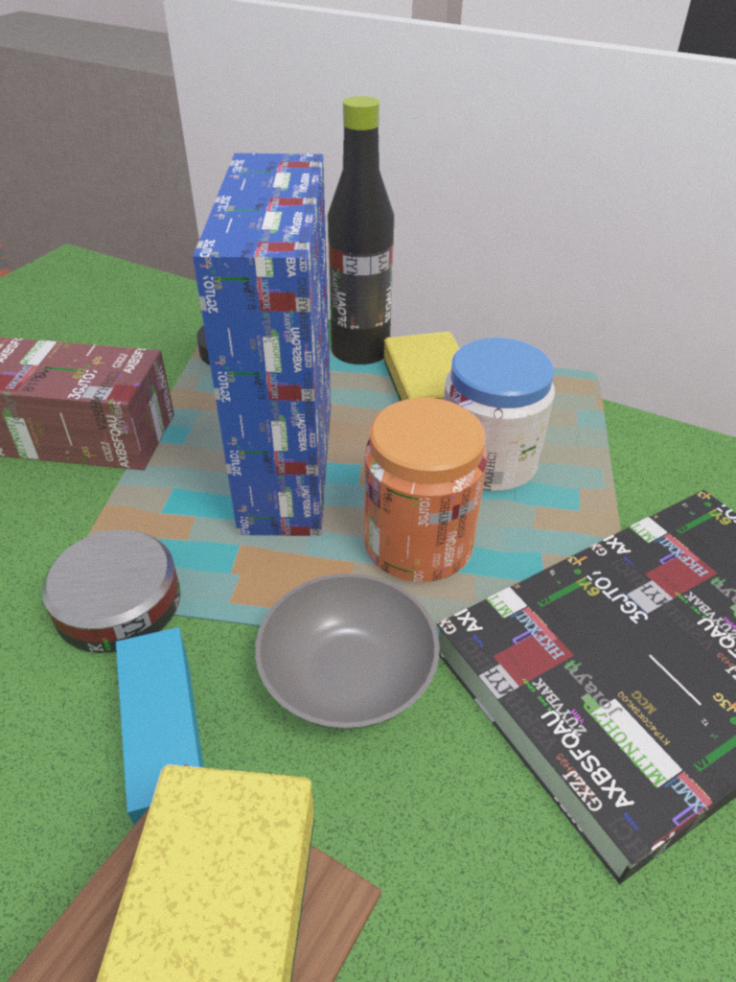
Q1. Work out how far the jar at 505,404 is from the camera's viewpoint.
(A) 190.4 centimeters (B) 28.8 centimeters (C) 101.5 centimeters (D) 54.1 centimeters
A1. (D) 54.1 centimeters

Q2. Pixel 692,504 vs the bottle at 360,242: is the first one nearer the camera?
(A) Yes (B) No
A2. (A) Yes

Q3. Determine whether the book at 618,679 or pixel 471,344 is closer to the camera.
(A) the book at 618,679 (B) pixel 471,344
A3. (A) the book at 618,679

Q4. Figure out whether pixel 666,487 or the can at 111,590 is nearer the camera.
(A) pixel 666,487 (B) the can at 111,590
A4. (B) the can at 111,590

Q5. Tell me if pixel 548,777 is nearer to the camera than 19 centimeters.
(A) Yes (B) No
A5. (B) No

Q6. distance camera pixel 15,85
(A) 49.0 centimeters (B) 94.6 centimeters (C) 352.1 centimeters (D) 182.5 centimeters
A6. (D) 182.5 centimeters

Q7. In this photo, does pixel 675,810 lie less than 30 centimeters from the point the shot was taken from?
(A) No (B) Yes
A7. (A) No

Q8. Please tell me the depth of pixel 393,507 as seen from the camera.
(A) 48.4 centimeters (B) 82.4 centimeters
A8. (A) 48.4 centimeters

